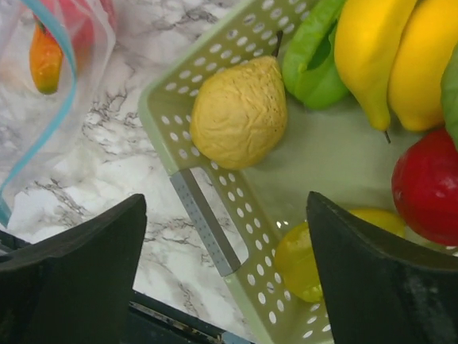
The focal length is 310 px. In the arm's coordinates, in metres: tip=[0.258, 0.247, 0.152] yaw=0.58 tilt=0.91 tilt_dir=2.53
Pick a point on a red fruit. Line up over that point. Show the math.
Red fruit: pixel (441, 195)
Going straight down, the gripper lands at: (296, 175)
Error right in the picture ≈ 0.097 m
Error up in the picture ≈ -0.001 m
Picture right, in the arm's axes = (cos(yaw), sin(yaw)) = (cos(0.58), sin(0.58)) = (0.836, 0.548)
Picture up, in the arm's axes = (-sin(yaw), cos(yaw)) = (-0.548, 0.836)
Move = error right × picture right + error up × picture up = 0.097 × (0.836, 0.548) + (-0.001) × (-0.548, 0.836) = (0.082, 0.052) m
Target = tip + move = (0.258, 0.247) + (0.082, 0.052) = (0.340, 0.299) m
Length of the move = √(0.082² + 0.052²) = 0.097 m
Already lined up (within 0.02 m)? 0.097 ≥ 0.02, so no
